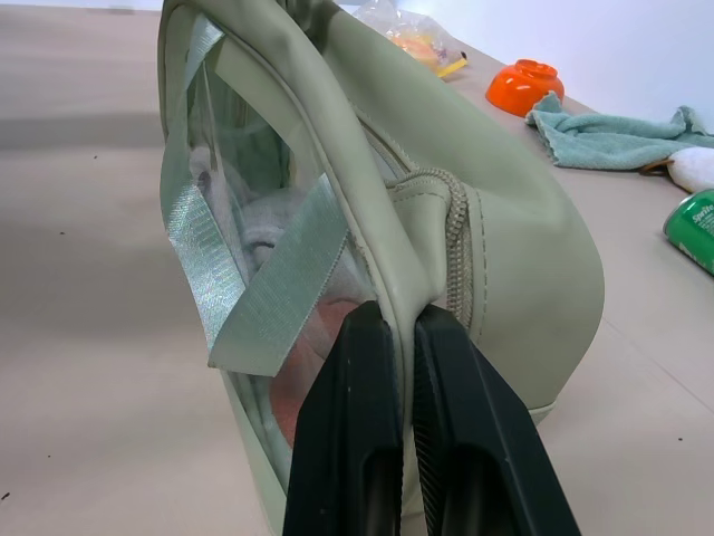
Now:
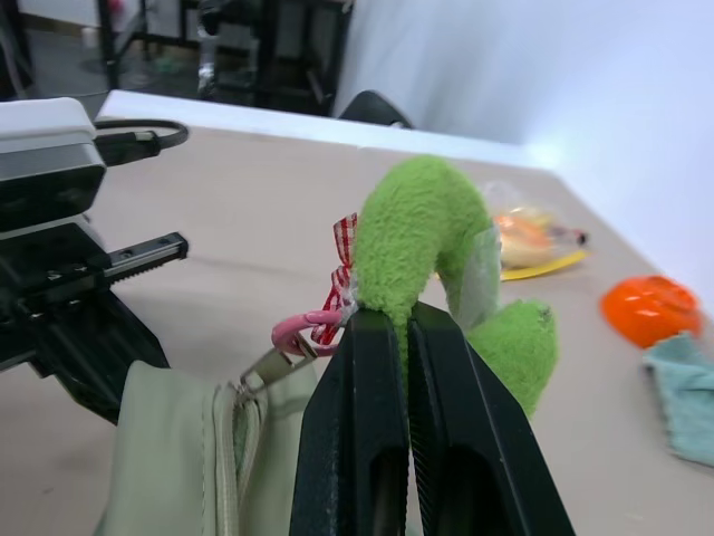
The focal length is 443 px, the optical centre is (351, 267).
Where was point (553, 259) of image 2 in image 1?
[442, 68]
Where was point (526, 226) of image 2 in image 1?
[413, 42]
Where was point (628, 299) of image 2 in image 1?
[506, 82]
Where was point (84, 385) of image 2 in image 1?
moved
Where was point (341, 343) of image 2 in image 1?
on the gripper
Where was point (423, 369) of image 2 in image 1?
on the gripper
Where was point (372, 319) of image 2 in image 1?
on the gripper
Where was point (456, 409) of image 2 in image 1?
on the gripper
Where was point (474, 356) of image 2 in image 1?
on the gripper
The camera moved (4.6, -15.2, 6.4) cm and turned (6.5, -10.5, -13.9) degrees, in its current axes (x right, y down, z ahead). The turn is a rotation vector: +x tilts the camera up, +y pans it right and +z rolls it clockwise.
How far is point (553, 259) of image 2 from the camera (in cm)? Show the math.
Match in image 1: (442, 68)
Lens distortion: small
Without the rotation = (442, 68) rotated by (-6.5, 10.5, 13.9) degrees = (566, 152)
Disparity in y = 152 - 259 = -107 px
Pixels from centre = 152 - 267 = -115 px
Depth = (focal length × move down - pixels from centre × move ahead) / disparity = (443 × (-15.2) - (-115) × 6.4) / (-107) = (-6733.6 - (-736)) / (-107) = -5997.6 / (-107) = 56.1 cm
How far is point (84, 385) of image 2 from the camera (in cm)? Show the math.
Match in image 1: it moved, so can't triangulate
Depth by eye ≈ 16.2 cm
